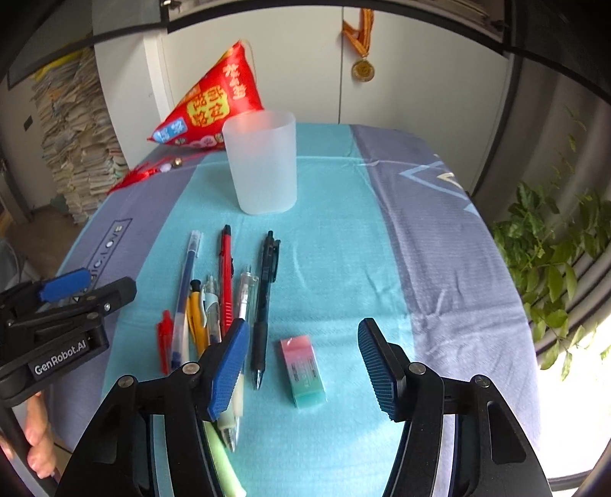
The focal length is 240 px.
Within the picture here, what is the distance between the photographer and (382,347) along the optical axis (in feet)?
0.267

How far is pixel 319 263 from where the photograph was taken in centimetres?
20.4

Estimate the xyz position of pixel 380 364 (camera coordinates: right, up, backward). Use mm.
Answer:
(28, -37, -75)

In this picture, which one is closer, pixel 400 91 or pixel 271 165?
pixel 271 165

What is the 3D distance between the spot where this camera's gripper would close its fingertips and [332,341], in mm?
41

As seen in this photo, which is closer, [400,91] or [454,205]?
[454,205]

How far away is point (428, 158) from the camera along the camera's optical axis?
33.2 cm

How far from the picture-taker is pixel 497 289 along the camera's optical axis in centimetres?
17.8

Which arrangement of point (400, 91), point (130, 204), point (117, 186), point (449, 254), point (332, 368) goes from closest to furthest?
1. point (332, 368)
2. point (449, 254)
3. point (130, 204)
4. point (117, 186)
5. point (400, 91)

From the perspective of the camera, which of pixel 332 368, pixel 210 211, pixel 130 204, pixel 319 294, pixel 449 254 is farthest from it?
pixel 130 204

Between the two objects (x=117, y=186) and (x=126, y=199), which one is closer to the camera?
(x=126, y=199)

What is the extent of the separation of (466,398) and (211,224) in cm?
25.5

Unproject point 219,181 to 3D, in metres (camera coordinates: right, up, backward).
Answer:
(-0.113, 0.107, -0.291)

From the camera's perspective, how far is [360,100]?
537 millimetres

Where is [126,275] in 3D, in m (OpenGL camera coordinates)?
(-0.185, -0.015, -0.196)

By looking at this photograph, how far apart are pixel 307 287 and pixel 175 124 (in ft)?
1.032

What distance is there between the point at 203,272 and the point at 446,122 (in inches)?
29.93

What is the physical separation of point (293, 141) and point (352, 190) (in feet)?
0.341

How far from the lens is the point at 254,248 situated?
0.217 meters

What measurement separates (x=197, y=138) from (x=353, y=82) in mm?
462

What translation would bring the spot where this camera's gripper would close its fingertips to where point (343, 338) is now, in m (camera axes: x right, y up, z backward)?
(0.027, -0.018, -0.031)

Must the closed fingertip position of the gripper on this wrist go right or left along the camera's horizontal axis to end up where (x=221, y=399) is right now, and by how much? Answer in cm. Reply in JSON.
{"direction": "left", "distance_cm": 3.0}

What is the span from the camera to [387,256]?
0.207 meters

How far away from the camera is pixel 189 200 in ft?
0.880

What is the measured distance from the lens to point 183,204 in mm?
264

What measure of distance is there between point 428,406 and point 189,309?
0.562ft

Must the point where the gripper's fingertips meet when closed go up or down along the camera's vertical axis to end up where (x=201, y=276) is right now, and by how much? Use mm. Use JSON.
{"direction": "up", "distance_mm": 23}
